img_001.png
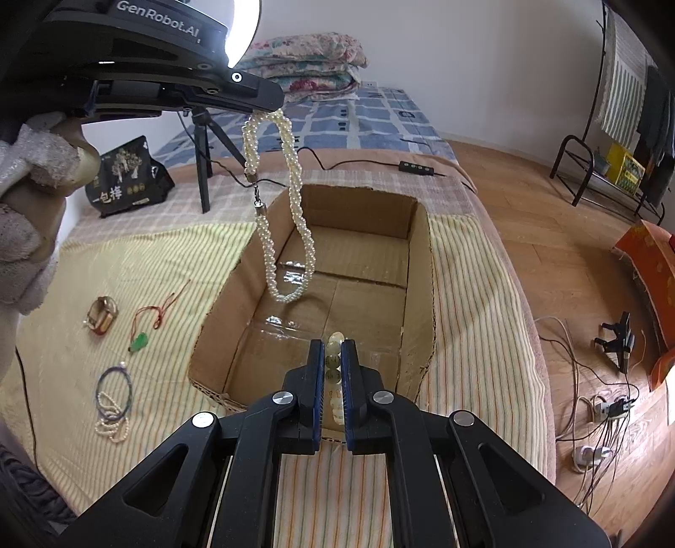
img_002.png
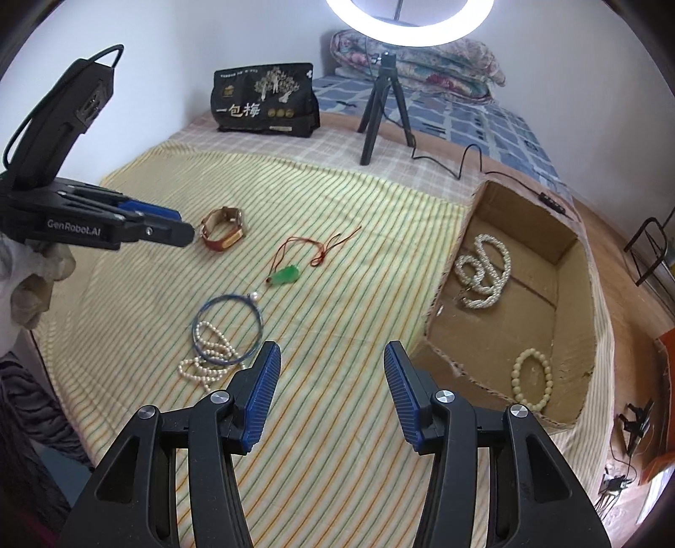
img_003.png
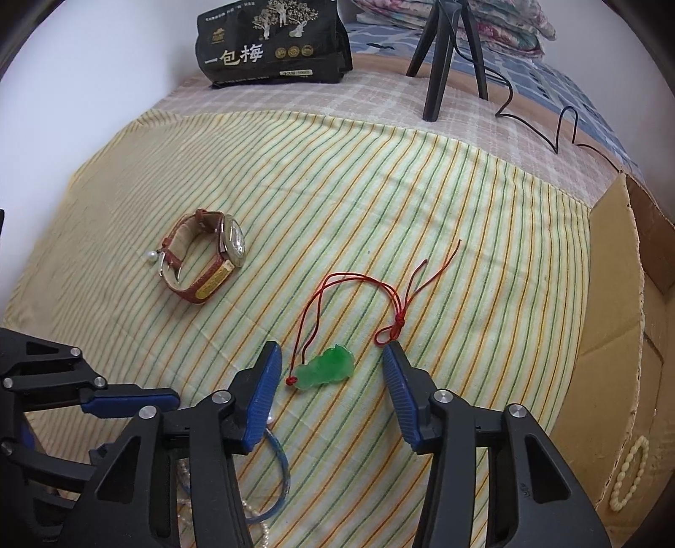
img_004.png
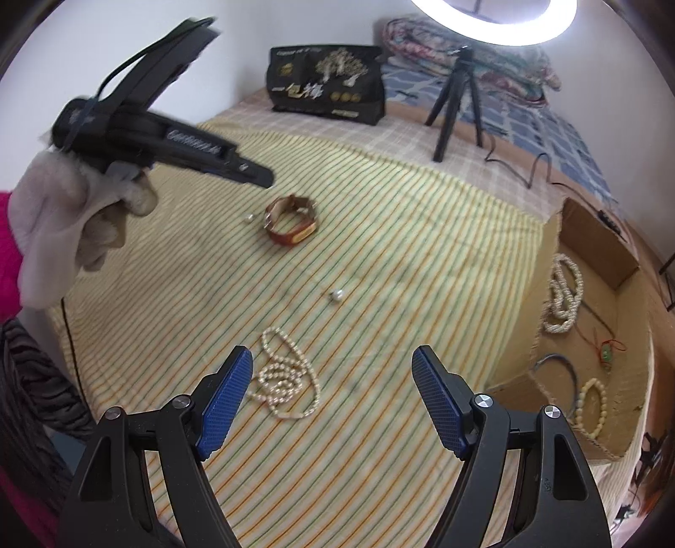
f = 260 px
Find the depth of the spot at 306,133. About 37.7 cm
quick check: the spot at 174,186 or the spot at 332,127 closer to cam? The spot at 174,186
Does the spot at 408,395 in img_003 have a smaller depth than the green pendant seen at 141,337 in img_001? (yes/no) Yes
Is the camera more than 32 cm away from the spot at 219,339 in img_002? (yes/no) No
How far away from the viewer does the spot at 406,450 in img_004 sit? About 14.8 cm
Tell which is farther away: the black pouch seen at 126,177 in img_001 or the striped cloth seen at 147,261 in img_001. The black pouch
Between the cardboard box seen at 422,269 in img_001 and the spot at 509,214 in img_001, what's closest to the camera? The cardboard box seen at 422,269 in img_001
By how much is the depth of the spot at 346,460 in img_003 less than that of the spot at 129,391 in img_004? 7.0 cm
